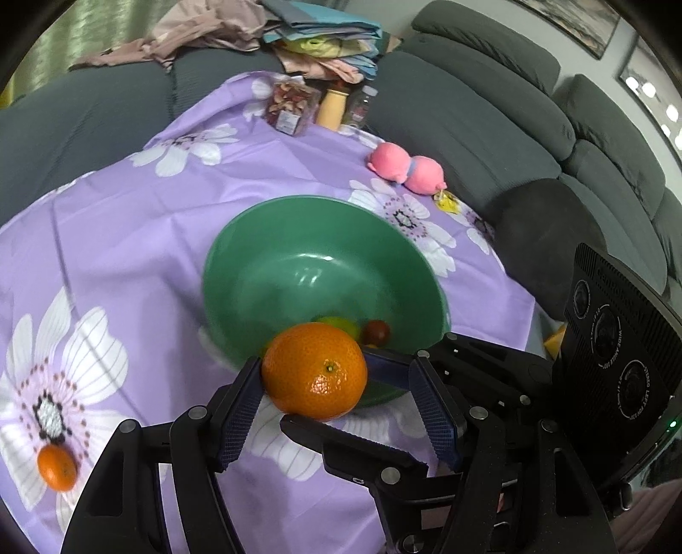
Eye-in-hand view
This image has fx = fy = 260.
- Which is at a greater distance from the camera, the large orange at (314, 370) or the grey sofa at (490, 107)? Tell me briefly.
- The grey sofa.
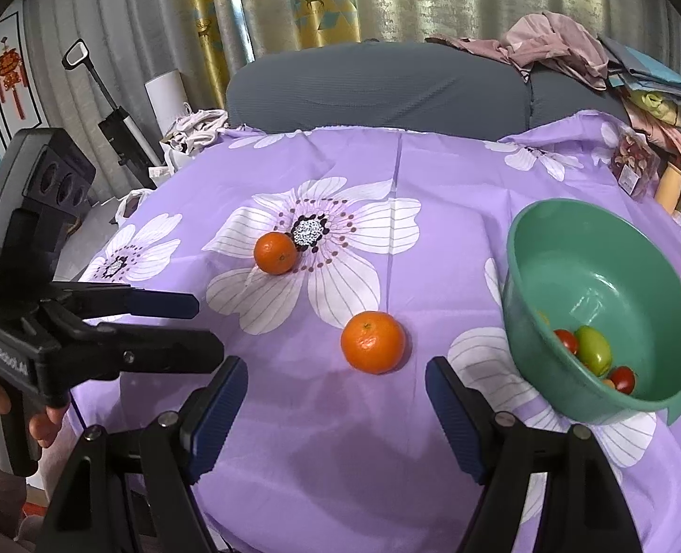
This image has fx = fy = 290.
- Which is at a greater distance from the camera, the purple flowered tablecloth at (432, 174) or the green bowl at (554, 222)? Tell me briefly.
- The purple flowered tablecloth.
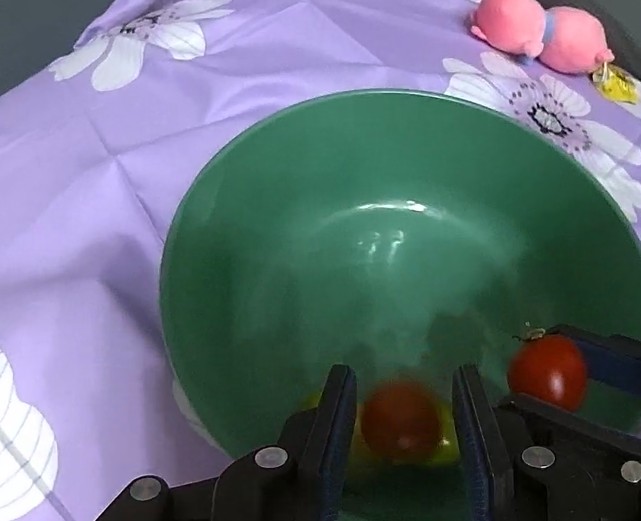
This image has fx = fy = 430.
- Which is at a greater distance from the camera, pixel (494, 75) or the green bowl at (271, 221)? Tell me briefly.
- Pixel (494, 75).
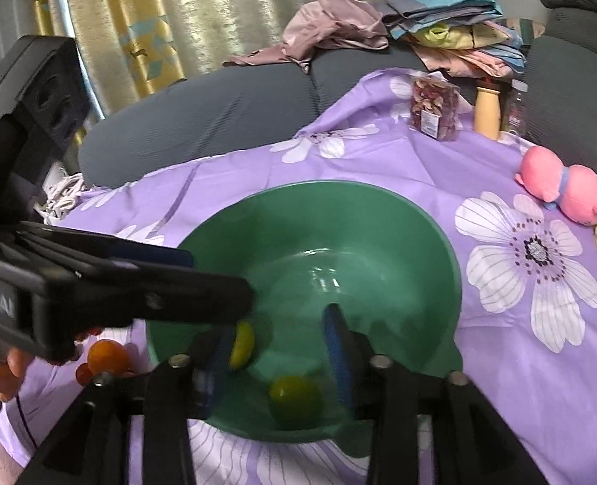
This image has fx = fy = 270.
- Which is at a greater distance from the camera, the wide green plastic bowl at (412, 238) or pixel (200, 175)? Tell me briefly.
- Pixel (200, 175).
